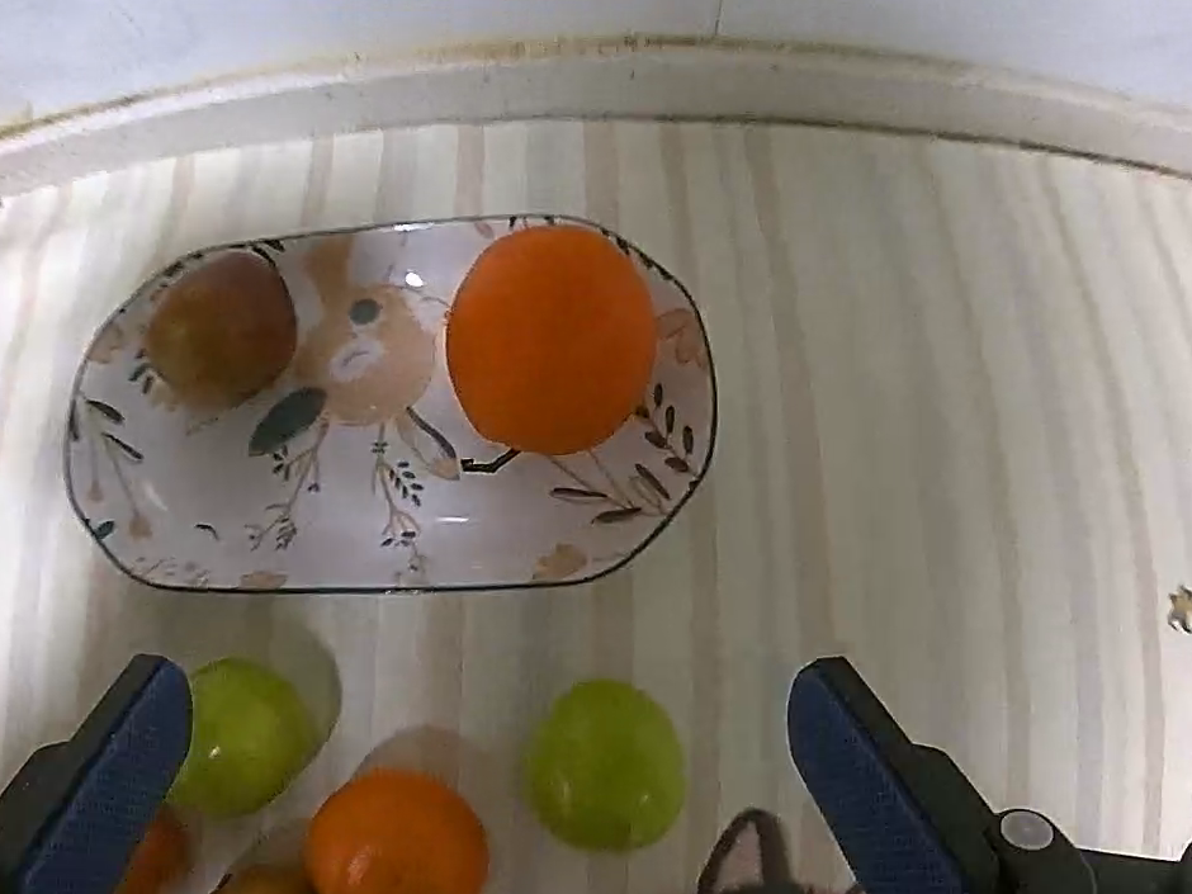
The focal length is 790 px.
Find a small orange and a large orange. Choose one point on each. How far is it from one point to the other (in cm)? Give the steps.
Small orange: pixel (397, 859), depth ≈ 23.4 cm
Large orange: pixel (552, 315), depth ≈ 25.7 cm
Offset in the image plane ≈ 18.7 cm
Depth offset = 25.7 − 23.4 = 2.3 cm
Distance = √(offset in the image plane² + depth offset²) = √(18.7² + 2.3²) = 18.8 cm
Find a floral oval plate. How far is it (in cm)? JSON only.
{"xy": [354, 474], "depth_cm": 32.0}
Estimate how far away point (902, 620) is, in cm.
28.3
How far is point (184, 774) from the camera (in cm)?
25.0
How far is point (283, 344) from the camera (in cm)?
30.5
